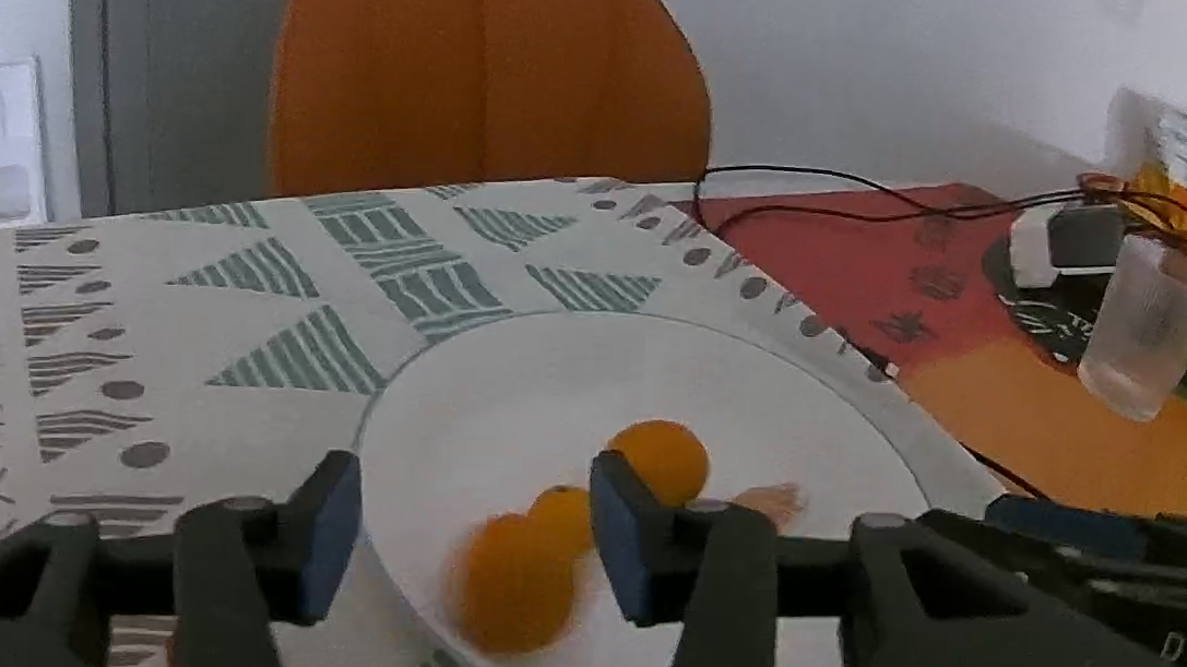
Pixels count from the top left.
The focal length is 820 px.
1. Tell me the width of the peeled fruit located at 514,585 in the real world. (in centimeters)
3.4 cm.
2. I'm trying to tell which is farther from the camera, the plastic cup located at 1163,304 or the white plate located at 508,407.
The plastic cup.
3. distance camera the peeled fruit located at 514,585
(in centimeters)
19.9 cm.
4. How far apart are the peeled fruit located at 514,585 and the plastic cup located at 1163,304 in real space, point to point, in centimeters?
45.8 cm.
